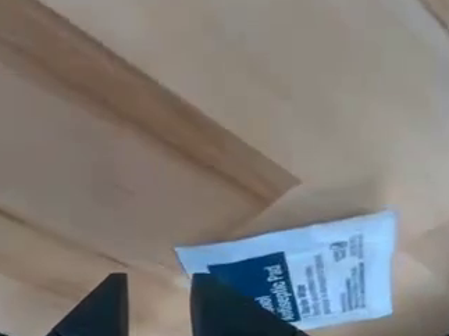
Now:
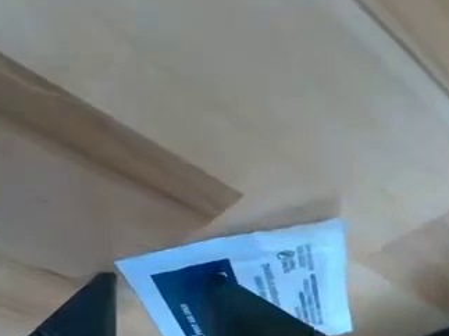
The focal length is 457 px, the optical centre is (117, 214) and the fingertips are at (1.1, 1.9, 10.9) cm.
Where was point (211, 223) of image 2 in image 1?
[269, 209]
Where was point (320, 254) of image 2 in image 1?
[370, 245]
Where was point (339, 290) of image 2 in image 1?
[384, 278]
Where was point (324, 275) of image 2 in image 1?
[372, 264]
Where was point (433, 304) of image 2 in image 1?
out of view
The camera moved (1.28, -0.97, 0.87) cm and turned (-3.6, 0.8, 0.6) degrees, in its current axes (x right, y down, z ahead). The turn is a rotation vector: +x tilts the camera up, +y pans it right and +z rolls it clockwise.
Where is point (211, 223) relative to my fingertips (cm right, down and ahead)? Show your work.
Match in image 1: (269, 209)
Lens distortion: small
With the camera's turn undone = (269, 209) rotated by (3.6, -0.8, -0.6) degrees = (262, 179)
Parallax in x = 262 - 211 = 51 px
Pixels from centre = 262 - 117 = 145 px
Depth = (focal length * move right - pixels from centre * move ahead) / parallax = (457 * 1.28 - 145 * 0.87) / 51 = (584.96 - 126.15) / 51 = 458.81 / 51 = 9.0 cm
Right of the camera = (x - centre x) * depth / focal length = (211 - 117) * 9.0 / 457 = 1.9 cm
Down from the camera = (y - centre y) * depth / focal length = (223 - 214) * 9.0 / 457 = 0.2 cm
Offset = (right, down, depth) - fingertips = (1.9, 0.2, 9.0) - (1.1, 1.9, 10.9) = (0.8, -1.7, -1.9) cm
If I closed now, would that point be between the fingertips? no
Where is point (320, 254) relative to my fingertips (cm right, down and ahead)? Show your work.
Match in image 1: (370, 245)
Lens distortion: small
With the camera's turn undone = (370, 245) rotated by (3.6, -0.8, -0.6) degrees = (361, 214)
Parallax in x = 361 - 320 = 41 px
Pixels from centre = 361 - 117 = 244 px
Depth = (focal length * move right - pixels from centre * move ahead) / parallax = (457 * 1.28 - 244 * 0.87) / 41 = (584.96 - 212.28) / 41 = 372.68 / 41 = 9.1 cm
Right of the camera = (x - centre x) * depth / focal length = (320 - 117) * 9.1 / 457 = 4.0 cm
Down from the camera = (y - centre y) * depth / focal length = (254 - 214) * 9.1 / 457 = 0.8 cm
Offset = (right, down, depth) - fingertips = (4.0, 0.8, 9.1) - (1.1, 1.9, 10.9) = (2.9, -1.1, -1.8) cm
If I closed now, would that point be between the fingertips? maybe
